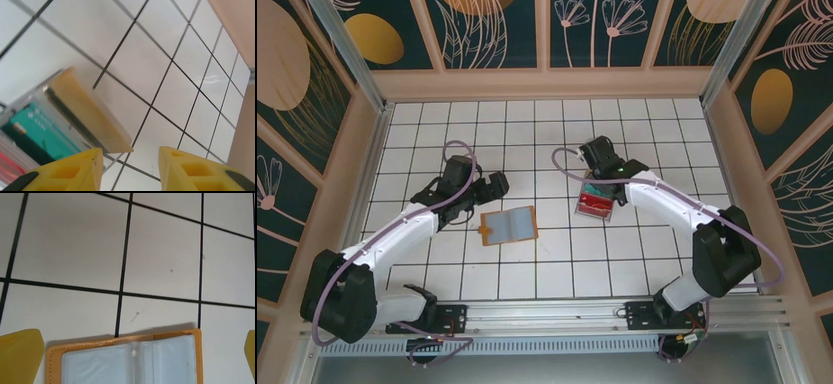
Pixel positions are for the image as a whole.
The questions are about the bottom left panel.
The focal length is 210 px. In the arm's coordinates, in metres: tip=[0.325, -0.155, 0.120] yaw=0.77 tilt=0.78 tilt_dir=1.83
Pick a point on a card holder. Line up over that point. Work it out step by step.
Card holder: at (126, 362)
Spot straight below the gripper: (91, 322)
Gap right in the image ≈ 0.033 m
Gap up in the image ≈ -0.036 m
Image right, in the arm's axes = (cos(yaw), sin(yaw)) = (cos(0.77), sin(0.77)) = (0.718, 0.696)
Image up, in the arm's axes = (-sin(yaw), cos(yaw)) = (-0.696, 0.718)
Move = gap right × image right + gap up × image up = 0.033 × (0.718, 0.696) + (-0.036) × (-0.696, 0.718) = (0.049, -0.003) m
New position = tip + move = (0.325, -0.155) + (0.049, -0.003) = (0.374, -0.158) m
Length of the move = √(0.049² + (-0.003)²) = 0.049 m
Lined up already (within 0.02 m)? 0.049 ≥ 0.02, so no
